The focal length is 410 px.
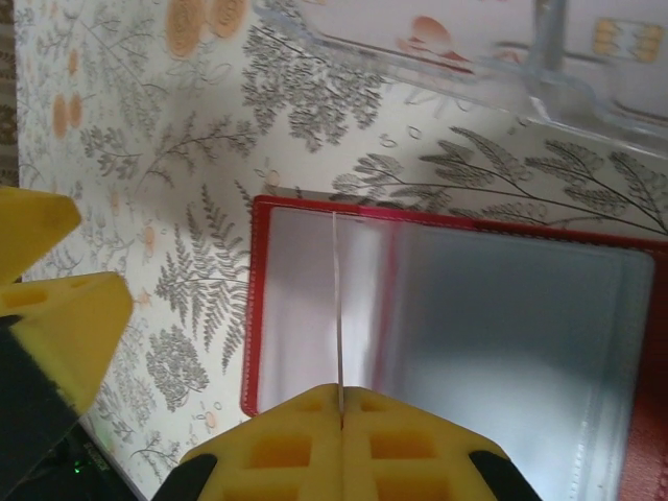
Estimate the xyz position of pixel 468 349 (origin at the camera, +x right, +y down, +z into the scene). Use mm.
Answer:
(41, 31, 129)

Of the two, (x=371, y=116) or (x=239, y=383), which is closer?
(x=371, y=116)

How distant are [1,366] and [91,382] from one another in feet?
0.077

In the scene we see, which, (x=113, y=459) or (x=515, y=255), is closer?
(x=515, y=255)

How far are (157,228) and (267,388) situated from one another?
0.131 metres

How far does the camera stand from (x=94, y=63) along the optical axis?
30.5 centimetres

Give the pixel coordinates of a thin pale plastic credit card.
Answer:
(337,303)

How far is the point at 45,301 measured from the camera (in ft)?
0.362

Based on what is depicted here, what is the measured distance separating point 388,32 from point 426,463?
0.117m

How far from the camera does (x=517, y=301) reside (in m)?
0.118

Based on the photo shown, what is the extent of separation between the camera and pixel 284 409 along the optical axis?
78 millimetres

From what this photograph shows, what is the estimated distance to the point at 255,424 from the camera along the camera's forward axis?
0.239 ft

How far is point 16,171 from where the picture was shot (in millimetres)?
518

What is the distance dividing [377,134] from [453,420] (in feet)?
0.331

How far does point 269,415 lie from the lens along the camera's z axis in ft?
0.249

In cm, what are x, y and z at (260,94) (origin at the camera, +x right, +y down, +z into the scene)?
(-3.5, -7.1, 18.5)

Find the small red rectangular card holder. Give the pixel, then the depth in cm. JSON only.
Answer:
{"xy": [501, 303], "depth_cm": 12.1}

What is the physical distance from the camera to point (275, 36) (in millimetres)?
176

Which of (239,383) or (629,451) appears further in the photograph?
(239,383)
